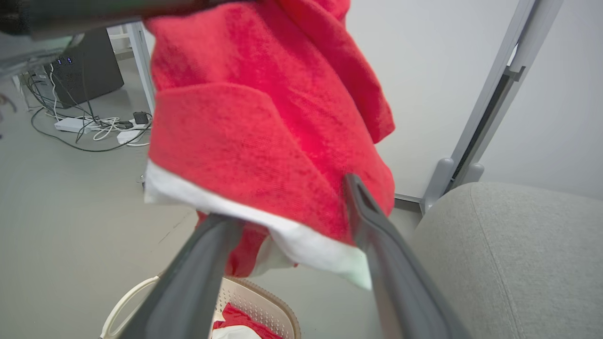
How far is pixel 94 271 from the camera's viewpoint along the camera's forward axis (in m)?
0.574

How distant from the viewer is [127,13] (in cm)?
6.5

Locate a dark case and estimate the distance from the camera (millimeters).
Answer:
[89, 66], 1542 millimeters

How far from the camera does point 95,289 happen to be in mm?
537

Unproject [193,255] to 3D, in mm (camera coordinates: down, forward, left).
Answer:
(25, 66, 31)

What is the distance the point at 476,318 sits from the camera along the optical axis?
0.790ft

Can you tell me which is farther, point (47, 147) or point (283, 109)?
point (47, 147)

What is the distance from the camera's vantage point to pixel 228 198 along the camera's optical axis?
0.079m

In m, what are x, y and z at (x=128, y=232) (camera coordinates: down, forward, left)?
(0.194, 0.682, 0.514)

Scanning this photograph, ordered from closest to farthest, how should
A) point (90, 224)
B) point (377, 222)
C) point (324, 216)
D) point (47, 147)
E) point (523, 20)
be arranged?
point (377, 222) < point (324, 216) < point (523, 20) < point (90, 224) < point (47, 147)

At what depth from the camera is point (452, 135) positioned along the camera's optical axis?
1.994 feet

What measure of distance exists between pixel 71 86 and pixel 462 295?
6.907 ft

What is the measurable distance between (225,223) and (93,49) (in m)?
2.216

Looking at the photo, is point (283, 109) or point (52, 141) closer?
point (283, 109)

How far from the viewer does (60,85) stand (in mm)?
1334

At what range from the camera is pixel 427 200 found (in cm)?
72.7

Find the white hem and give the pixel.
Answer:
(290, 236)

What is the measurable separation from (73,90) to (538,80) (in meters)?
2.213

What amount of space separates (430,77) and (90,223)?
1062 millimetres
